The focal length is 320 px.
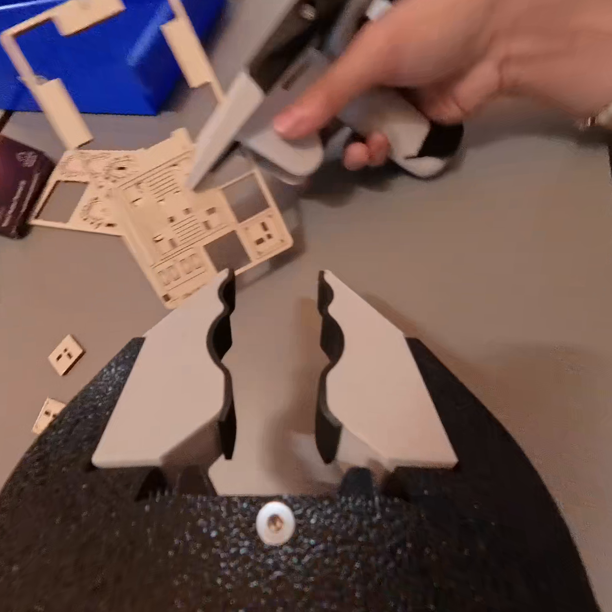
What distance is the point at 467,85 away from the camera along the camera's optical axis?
17.7cm

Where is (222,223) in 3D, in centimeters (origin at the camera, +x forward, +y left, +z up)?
(18.9, 5.3, 5.0)

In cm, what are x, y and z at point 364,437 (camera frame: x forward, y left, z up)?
(6.8, -1.2, -2.8)

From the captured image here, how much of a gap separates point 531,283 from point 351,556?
0.187 m

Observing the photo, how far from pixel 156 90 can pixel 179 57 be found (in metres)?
0.148

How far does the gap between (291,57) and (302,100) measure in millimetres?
19

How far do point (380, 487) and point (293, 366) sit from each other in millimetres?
126

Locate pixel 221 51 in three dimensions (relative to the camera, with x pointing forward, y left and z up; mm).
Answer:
(322, 91, 264)

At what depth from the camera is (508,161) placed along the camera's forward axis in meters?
0.215

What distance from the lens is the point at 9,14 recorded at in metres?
0.228

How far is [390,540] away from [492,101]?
0.922 feet

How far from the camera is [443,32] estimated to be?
153 millimetres

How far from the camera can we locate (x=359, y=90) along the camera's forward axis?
6.49 inches

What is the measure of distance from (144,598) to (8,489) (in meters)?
0.037

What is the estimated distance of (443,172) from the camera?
0.724 feet

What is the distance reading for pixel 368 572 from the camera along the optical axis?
46 mm

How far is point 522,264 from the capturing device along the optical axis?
19.0 cm

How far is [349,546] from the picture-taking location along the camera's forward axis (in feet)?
0.158
